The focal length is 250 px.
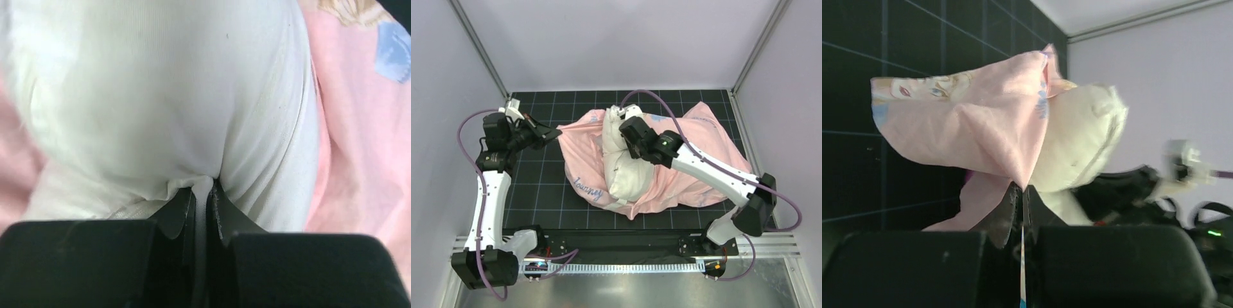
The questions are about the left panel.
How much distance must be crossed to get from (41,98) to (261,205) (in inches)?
5.52

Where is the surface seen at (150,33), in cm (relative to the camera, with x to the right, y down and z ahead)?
(-3.0, -6.4, 13.4)

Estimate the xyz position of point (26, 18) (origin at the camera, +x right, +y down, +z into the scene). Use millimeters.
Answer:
(-96, -72, 133)

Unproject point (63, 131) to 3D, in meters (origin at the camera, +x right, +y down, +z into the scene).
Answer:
(-0.081, -0.013, 0.141)

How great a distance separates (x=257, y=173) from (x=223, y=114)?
0.040 metres

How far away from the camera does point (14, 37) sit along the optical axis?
5.36 inches

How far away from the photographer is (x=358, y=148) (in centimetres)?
17.2

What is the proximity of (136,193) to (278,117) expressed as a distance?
0.311 feet

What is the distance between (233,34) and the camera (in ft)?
0.462

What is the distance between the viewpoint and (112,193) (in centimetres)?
14.8

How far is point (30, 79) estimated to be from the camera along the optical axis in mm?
140

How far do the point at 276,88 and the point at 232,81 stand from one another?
0.026 meters

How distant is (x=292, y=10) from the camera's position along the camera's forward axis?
0.482 feet

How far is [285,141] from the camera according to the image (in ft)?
0.488

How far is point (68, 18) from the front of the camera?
0.131m

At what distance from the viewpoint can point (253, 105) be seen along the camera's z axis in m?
0.146

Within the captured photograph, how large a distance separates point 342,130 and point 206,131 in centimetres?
9.7

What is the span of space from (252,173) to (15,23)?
0.154 m
